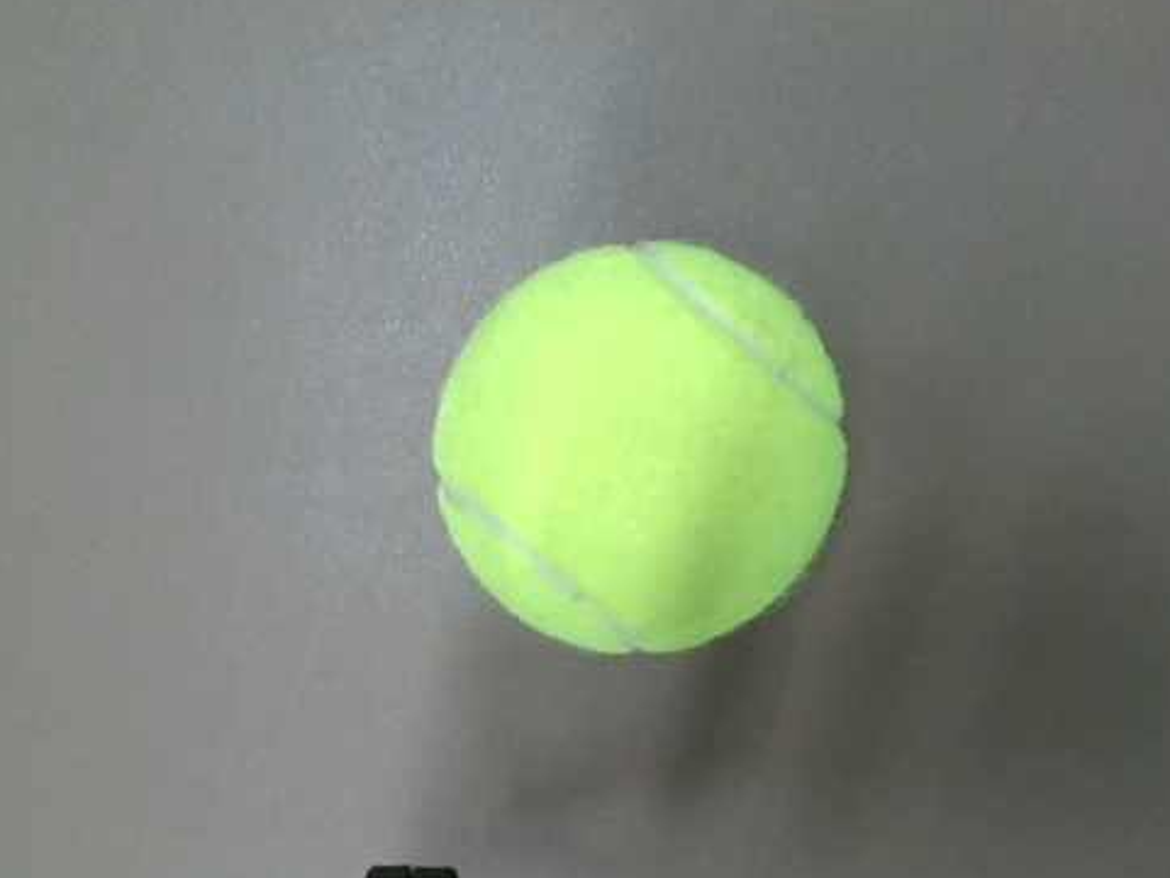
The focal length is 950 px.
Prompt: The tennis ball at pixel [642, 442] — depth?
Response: About 4.8 in.

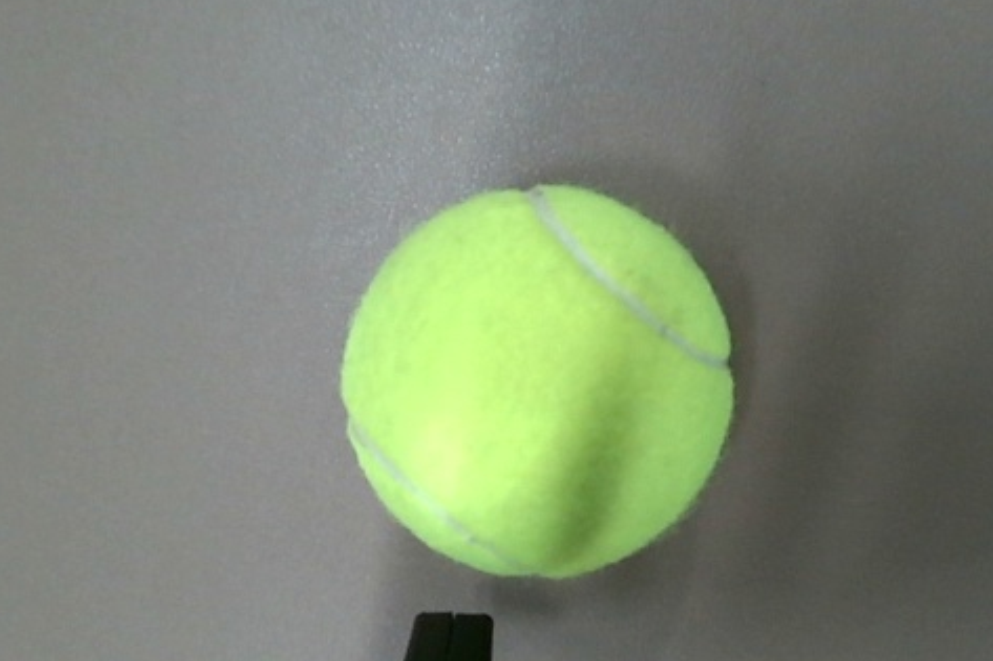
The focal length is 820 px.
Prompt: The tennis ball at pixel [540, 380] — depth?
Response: About 4.2 in.

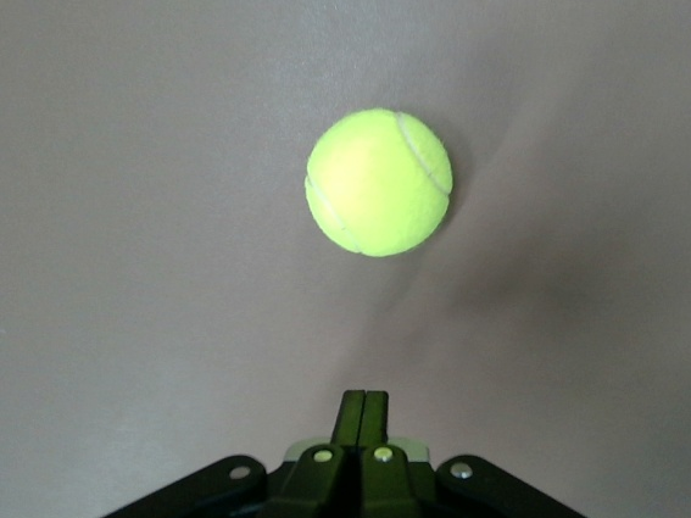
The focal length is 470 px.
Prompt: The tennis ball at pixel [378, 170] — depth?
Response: About 6.5 in.

